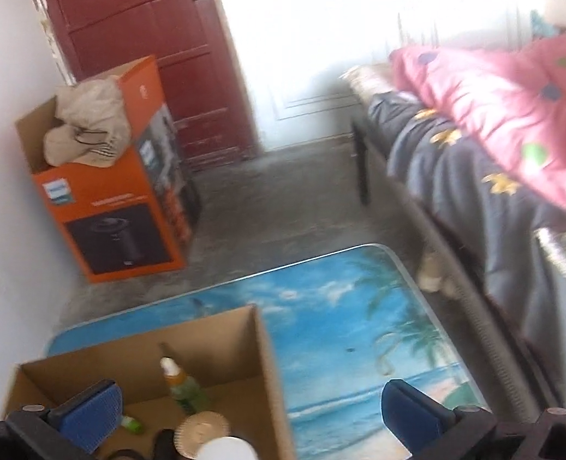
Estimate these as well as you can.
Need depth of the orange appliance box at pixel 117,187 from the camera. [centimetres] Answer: approximately 129.9 cm
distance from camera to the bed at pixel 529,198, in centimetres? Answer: approximately 56.3 cm
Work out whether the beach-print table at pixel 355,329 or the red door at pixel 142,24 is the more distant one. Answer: the red door
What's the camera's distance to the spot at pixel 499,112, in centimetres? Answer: approximately 72.3 cm
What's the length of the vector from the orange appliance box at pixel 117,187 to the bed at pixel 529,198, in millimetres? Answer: approximately 1198 mm
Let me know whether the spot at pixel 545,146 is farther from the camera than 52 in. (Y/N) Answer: N
